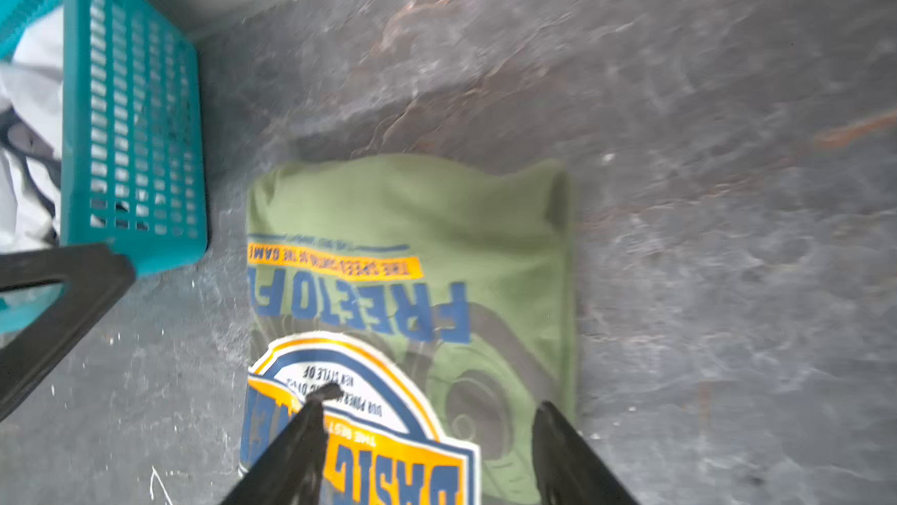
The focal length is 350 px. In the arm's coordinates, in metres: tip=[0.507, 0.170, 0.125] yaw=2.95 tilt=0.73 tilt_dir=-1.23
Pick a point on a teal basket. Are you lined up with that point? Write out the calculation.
Teal basket: at (134, 161)
Spot straight below the gripper: (509, 341)
Gap right in the picture ≈ -0.239 m
Gap up in the picture ≈ 0.107 m
Picture right, in the arm's axes = (cos(yaw), sin(yaw)) = (cos(2.95), sin(2.95)) = (-0.982, 0.190)
Picture up, in the arm's axes = (-sin(yaw), cos(yaw)) = (-0.190, -0.982)
Move = gap right × picture right + gap up × picture up = -0.239 × (-0.982, 0.190) + 0.107 × (-0.190, -0.982) = (0.214, -0.150) m
Target = tip + move = (0.507, 0.170) + (0.214, -0.150) = (0.721, 0.020) m
Length of the move = √(0.214² + (-0.150)²) = 0.261 m
Lined up (within 0.02 m)? 0.261 ≥ 0.02, so no
